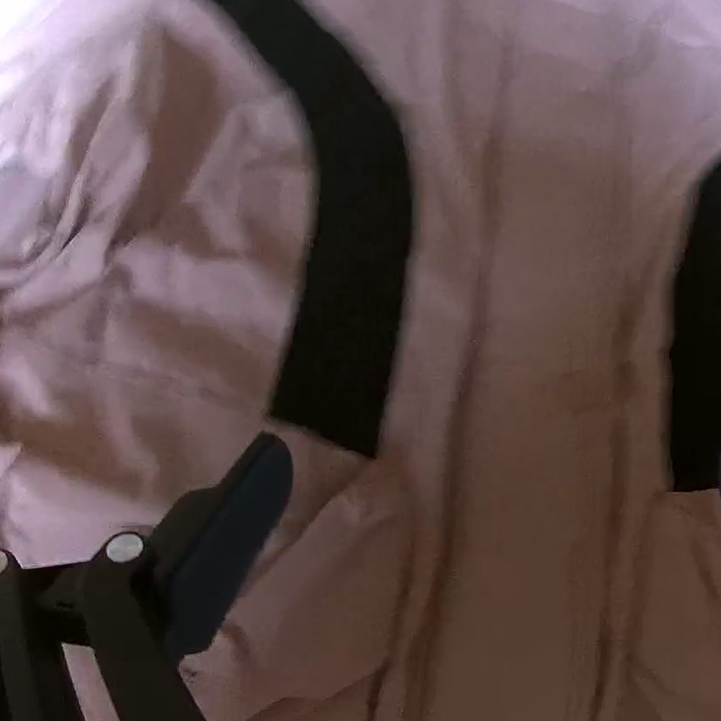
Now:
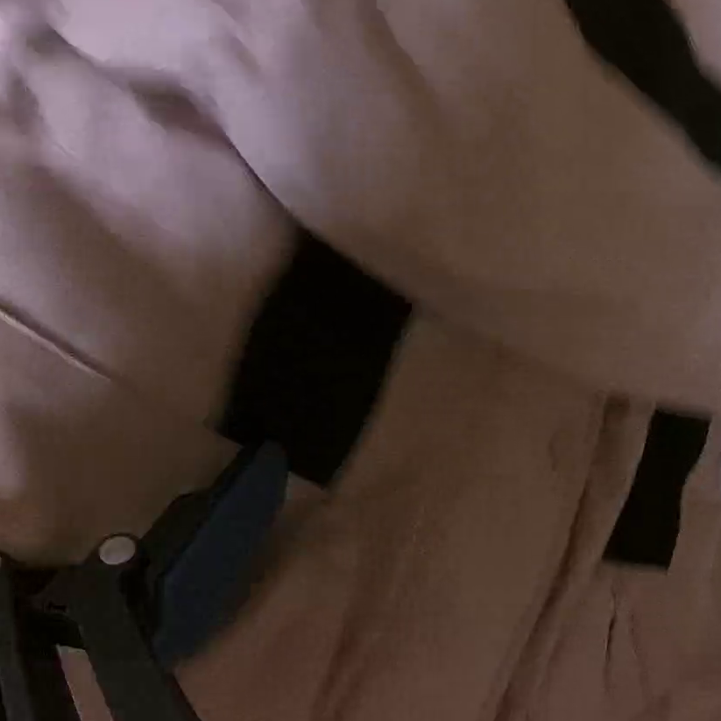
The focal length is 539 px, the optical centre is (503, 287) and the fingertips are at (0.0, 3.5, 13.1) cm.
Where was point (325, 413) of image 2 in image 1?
[352, 397]
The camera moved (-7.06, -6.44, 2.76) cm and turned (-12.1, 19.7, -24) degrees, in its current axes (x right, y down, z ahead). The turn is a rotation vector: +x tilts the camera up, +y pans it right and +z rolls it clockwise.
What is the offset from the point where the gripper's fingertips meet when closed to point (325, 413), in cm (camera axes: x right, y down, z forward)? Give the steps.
Match in image 1: (352, 397)
Lens distortion: small
Corrected for the turn = (352, 397) rotated by (12.1, -19.7, 24) degrees = (114, 167)
Disparity in y = 167 - 413 = -246 px
Pixels from centre = 167 - 287 = -120 px
Depth = (focal length * move down - pixels from centre * move ahead) / disparity = (539 * (-6.44) - (-120) * 2.76) / (-246) = (-3471.16 - (-331.2)) / (-246) = -3139.96 / (-246) = 12.8 cm
Right of the camera ~ -4.5 cm
Down from the camera ~ 3.2 cm
Offset = (right, down, depth) - fingertips = (-4.5, 3.2, 12.8) - (0.0, 3.5, 13.1) = (-4.5, -0.3, -0.3) cm
Would closing now pinch that exact spot? maybe
